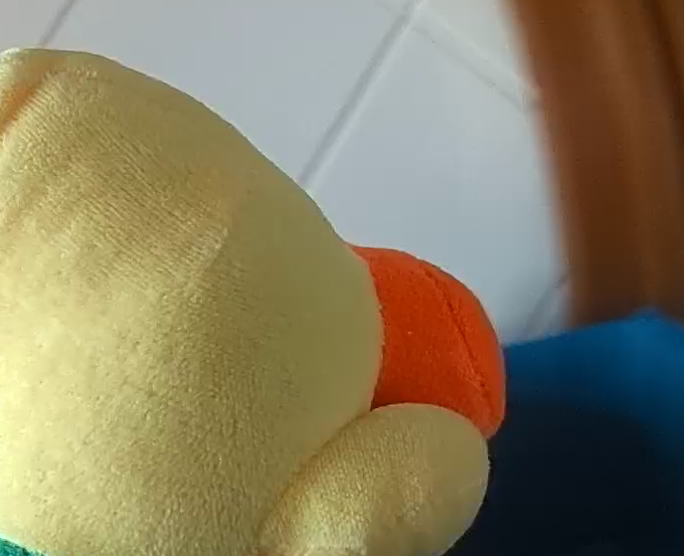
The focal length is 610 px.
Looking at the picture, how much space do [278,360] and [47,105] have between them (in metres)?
0.049

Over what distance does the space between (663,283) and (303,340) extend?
88.9 centimetres

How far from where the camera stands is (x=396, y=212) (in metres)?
0.881

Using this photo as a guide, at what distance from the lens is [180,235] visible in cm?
7.8

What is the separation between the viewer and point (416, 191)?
34.74 inches

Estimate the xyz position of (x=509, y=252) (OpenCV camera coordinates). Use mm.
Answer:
(260, -42, 919)

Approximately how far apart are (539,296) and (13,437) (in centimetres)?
93.7

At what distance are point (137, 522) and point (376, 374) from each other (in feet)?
0.139

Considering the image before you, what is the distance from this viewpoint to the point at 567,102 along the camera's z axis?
0.800 m

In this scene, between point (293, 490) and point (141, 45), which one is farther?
point (141, 45)

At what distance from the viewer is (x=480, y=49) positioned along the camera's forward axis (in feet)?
2.884

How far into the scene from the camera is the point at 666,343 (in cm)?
60.8

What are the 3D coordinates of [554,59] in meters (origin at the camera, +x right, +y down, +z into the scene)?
(0.314, -0.300, 0.790)

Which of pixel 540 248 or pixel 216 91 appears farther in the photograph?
pixel 540 248

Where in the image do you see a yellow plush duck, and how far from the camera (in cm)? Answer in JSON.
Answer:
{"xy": [153, 336], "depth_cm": 7.5}

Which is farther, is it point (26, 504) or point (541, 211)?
point (541, 211)

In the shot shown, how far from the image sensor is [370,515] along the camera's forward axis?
79 millimetres

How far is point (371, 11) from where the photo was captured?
0.843 m
